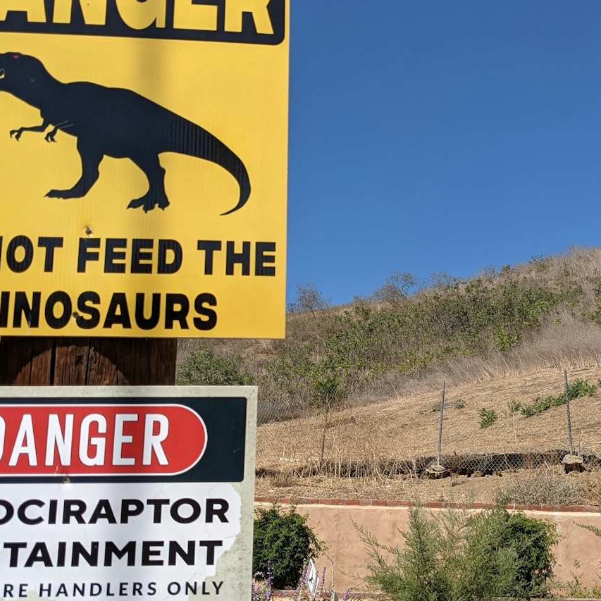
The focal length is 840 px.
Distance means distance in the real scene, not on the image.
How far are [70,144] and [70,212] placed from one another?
0.16 metres

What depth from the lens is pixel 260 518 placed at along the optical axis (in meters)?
10.4

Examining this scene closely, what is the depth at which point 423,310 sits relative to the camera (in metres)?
35.2

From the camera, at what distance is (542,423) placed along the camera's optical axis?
58.1 feet

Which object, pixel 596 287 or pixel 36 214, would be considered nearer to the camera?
pixel 36 214

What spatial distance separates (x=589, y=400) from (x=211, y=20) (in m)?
18.4

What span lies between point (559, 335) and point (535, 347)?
113cm

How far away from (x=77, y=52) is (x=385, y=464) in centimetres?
1388

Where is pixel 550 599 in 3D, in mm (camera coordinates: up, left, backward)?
(-3088, -2584, -8813)

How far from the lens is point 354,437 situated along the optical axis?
56.9ft

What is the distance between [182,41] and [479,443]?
16078 millimetres

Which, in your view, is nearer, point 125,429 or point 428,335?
point 125,429

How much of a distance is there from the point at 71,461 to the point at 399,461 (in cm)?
1400

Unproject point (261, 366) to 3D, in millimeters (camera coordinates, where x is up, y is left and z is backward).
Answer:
(-2819, 1674, -36394)

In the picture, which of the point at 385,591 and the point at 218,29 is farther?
the point at 385,591

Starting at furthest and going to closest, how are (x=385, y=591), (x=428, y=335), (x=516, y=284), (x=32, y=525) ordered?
(x=516, y=284)
(x=428, y=335)
(x=385, y=591)
(x=32, y=525)

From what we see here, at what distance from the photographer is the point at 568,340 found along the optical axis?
24.0 metres

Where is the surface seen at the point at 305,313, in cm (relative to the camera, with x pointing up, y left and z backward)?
(-81, -30, -5159)

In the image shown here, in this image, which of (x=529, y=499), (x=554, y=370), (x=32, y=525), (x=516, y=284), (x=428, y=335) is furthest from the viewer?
(x=516, y=284)

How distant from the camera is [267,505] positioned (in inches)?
451

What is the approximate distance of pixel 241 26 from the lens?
2.00m

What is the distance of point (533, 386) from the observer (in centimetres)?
2080

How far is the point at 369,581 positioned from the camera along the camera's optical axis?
879 cm
